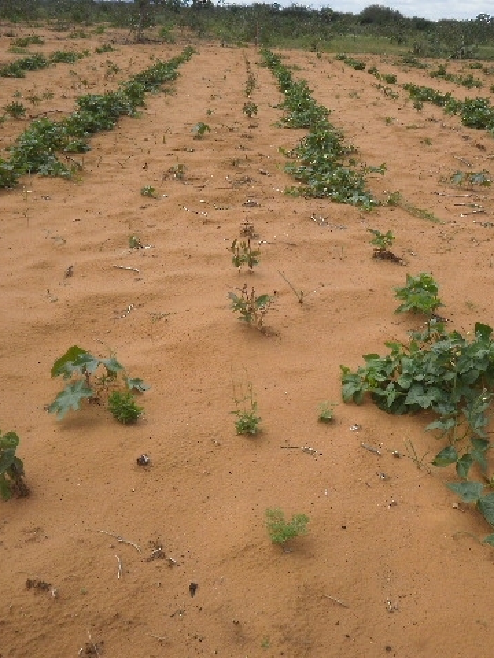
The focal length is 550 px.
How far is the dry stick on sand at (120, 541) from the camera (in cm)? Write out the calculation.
Opposite edges: (99, 529), (142, 552)
Actual size: about 18.4 cm
Apparent size = sqrt((142 - 99)^2 + (552 - 529)^2) = 49 px
Distance from the camera = focal length * actual size / apparent size = 550 * 18.4 / 49 = 206.5 cm
